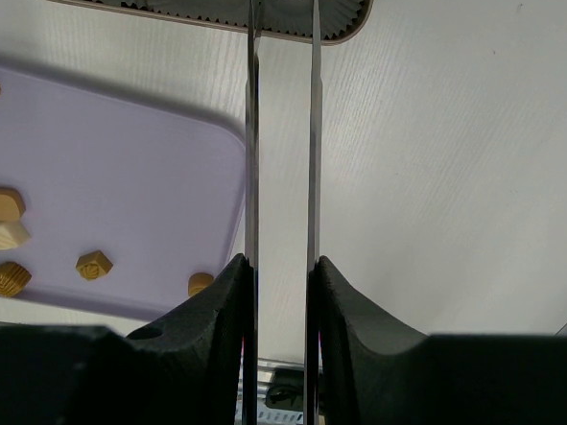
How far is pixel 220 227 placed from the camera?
327mm

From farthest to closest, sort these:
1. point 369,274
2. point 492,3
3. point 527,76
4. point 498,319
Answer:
point 498,319
point 369,274
point 527,76
point 492,3

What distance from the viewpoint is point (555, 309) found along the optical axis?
40.5cm

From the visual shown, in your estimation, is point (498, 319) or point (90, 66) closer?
point (90, 66)

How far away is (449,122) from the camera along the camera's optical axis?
283 mm

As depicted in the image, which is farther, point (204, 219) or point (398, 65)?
point (204, 219)

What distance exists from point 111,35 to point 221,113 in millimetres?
85

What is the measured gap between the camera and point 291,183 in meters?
0.308

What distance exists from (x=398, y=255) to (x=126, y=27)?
0.287m

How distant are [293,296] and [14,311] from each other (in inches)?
11.07

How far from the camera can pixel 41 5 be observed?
0.769 feet

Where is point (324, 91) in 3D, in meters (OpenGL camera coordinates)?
(0.029, 0.086, -0.268)

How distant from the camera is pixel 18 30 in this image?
0.241m

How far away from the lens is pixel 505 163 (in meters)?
0.305

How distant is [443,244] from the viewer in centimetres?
34.9

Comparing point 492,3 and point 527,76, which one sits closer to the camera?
point 492,3

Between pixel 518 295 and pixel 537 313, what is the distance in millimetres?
42

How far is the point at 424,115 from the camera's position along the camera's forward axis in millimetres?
280

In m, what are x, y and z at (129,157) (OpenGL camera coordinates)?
(-0.118, 0.042, -0.289)

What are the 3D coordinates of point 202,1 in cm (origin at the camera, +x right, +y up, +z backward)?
(-4.9, 12.9, -22.9)

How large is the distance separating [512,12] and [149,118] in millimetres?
258

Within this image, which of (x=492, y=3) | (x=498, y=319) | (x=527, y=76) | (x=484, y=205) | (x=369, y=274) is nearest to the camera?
(x=492, y=3)

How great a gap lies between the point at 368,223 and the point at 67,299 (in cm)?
29.7
